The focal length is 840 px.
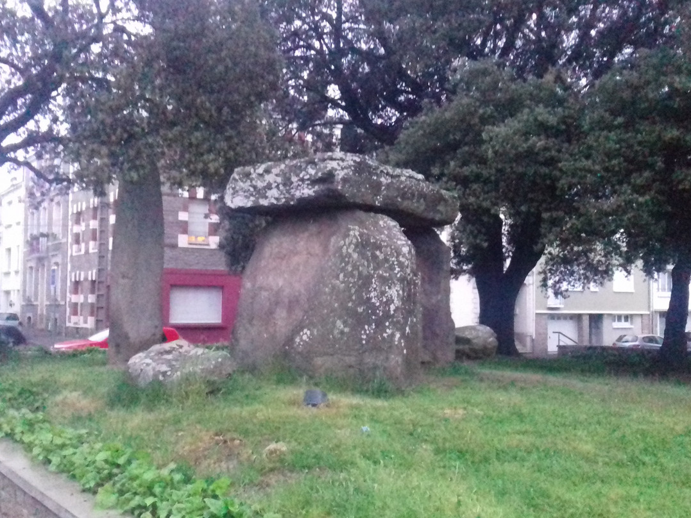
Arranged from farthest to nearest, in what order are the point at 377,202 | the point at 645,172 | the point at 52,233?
1. the point at 52,233
2. the point at 645,172
3. the point at 377,202

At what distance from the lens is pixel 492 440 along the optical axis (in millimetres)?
6605

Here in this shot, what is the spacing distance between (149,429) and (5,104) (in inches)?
287

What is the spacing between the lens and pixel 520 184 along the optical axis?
44.6 feet

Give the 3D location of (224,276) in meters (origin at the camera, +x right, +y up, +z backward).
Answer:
(-4.53, -0.66, -31.24)

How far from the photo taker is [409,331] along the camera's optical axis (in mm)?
9328

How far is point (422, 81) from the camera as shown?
17.3 meters

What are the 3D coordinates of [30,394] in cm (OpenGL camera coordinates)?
(-352, -152, -935)

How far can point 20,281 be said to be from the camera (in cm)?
4444

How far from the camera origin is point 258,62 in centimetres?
1264

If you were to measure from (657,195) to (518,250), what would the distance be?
6.00 metres

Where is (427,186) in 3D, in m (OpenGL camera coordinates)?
(1.07, 0.95, -10.87)

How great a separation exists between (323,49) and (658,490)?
13.7 m

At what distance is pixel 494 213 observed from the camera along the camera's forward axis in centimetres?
1391

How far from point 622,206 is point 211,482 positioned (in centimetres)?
788

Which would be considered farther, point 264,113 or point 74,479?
point 264,113

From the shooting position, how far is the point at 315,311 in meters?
9.16

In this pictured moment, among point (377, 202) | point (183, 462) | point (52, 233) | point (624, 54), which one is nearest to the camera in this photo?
point (183, 462)

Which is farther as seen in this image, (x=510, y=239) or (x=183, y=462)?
(x=510, y=239)

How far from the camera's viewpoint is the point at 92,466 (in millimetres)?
6180

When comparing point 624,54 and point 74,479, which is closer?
point 74,479

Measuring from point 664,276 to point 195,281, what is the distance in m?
24.8

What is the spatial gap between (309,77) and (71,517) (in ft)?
43.0
